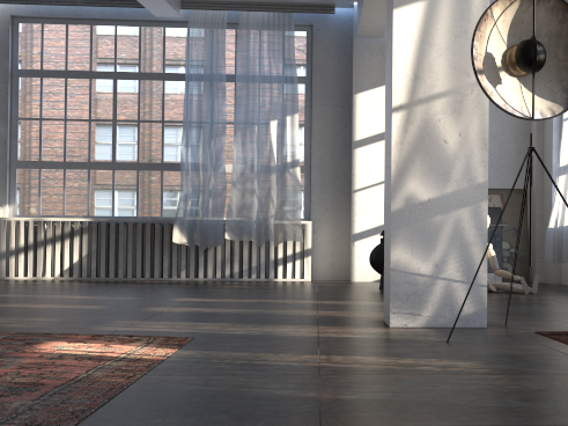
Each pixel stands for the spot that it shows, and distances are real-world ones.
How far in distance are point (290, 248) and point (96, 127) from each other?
129 inches

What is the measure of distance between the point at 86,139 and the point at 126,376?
38.5ft

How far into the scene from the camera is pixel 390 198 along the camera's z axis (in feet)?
20.2

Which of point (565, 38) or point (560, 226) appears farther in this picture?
point (560, 226)

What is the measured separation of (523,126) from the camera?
15.0m

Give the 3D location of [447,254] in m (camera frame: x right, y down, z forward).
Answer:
(0.98, 0.25, 6.07)

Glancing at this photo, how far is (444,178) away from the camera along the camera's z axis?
20.0ft

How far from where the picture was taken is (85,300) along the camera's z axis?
9.09 m

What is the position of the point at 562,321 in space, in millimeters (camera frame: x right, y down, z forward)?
(1829, 711, 6568)

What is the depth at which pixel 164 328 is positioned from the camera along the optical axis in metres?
5.99

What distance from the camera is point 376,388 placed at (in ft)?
11.1

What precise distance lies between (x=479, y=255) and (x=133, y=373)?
112 inches

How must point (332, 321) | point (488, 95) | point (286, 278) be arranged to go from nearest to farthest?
point (488, 95)
point (332, 321)
point (286, 278)

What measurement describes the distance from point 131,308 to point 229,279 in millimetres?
6783

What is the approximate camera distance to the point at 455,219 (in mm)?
6078

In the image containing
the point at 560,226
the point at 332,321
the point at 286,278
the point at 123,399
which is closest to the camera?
the point at 123,399

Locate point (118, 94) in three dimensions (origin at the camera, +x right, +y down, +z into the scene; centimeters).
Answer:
(-235, -170, 1514)

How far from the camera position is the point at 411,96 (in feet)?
20.1

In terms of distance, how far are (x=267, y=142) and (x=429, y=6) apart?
873 centimetres

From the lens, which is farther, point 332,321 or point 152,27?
point 152,27

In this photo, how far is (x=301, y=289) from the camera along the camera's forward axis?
1153cm

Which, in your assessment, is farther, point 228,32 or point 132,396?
point 228,32

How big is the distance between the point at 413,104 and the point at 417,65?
24 cm
